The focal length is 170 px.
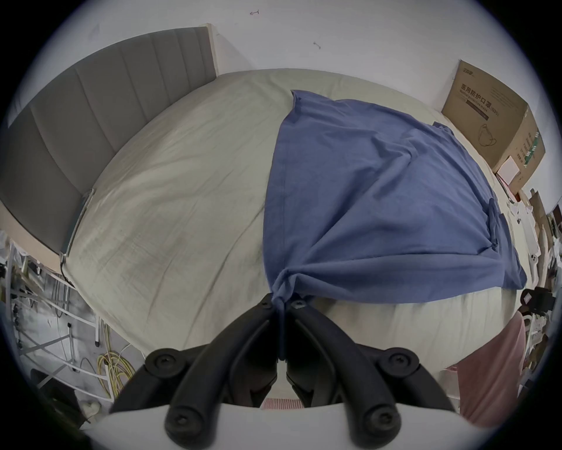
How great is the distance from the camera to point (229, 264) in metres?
0.147

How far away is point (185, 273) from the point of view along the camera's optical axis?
0.463 ft

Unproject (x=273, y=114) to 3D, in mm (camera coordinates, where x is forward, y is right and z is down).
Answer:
(292, -17, -229)

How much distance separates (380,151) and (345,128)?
0.246 feet

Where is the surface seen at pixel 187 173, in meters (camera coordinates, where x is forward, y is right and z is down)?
(0.209, -0.135, -0.076)

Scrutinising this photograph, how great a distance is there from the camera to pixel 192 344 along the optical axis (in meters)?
0.109

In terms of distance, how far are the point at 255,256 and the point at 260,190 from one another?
79 millimetres

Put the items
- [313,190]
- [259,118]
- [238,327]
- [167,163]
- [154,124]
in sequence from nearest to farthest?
[238,327], [313,190], [167,163], [259,118], [154,124]

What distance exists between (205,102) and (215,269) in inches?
19.49

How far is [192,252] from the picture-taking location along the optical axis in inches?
5.97

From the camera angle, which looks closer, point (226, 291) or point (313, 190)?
point (226, 291)

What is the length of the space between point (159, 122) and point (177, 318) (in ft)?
1.706

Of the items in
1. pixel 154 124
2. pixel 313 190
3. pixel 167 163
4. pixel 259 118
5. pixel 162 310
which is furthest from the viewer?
pixel 154 124

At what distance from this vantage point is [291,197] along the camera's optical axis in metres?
0.182

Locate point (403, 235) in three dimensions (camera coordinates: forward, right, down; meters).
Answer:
(0.147, 0.131, 0.011)

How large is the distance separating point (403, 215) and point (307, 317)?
6.37 inches

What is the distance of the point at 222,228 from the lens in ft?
0.538

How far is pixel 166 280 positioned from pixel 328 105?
16.34 inches

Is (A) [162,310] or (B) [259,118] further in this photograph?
(B) [259,118]

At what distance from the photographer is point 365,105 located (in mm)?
302

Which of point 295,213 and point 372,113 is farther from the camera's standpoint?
point 372,113

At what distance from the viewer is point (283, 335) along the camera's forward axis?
0.285ft

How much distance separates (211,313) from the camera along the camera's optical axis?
0.125 meters
